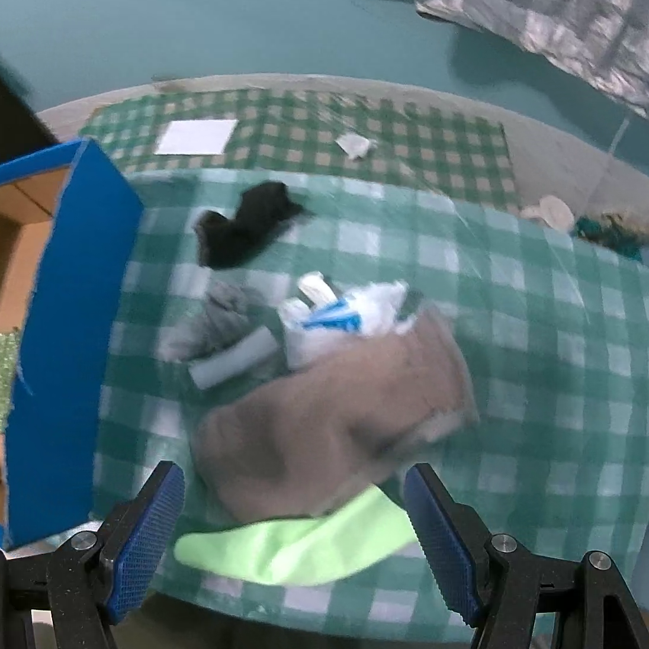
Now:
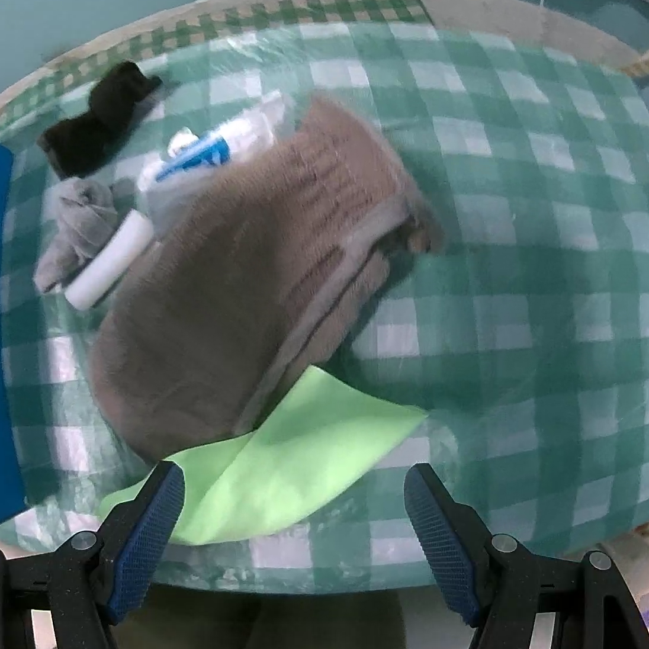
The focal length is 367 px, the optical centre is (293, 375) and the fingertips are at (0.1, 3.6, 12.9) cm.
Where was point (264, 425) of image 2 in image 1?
[332, 515]
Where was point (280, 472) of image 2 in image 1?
[334, 546]
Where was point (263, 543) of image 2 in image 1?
[296, 590]
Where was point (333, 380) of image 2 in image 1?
[383, 495]
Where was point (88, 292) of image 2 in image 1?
[210, 377]
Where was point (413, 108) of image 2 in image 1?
[483, 300]
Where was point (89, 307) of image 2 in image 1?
[206, 388]
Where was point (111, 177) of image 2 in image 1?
[242, 282]
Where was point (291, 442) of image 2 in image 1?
[346, 528]
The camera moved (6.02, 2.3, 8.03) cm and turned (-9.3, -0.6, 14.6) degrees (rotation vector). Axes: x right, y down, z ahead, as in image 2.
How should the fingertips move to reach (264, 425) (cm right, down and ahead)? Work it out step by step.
Match in image 1: (332, 515)
Lens distortion: too large to triangulate
Depth: about 15.8 cm
Right of the camera = (x - centre x) * depth / focal length = (264 - 293) * 15.8 / 367 = -1.2 cm
Down from the camera = (y - centre y) * depth / focal length = (425 - 375) * 15.8 / 367 = 2.2 cm
From the fingertips = (right, down, depth) - fingertips = (-1.2, 2.2, 15.8) - (0.1, 3.6, 12.9) = (-1.3, -1.4, 2.9) cm
Between the fingers? no
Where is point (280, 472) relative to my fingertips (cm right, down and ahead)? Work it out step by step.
Match in image 1: (334, 546)
Lens distortion: too large to triangulate
Depth: about 16.0 cm
Right of the camera: about -0.6 cm
Down from the camera: about 4.4 cm
From the fingertips = (right, down, depth) - fingertips = (-0.6, 4.4, 16.0) - (0.1, 3.6, 12.9) = (-0.7, 0.8, 3.1) cm
Between the fingers? no
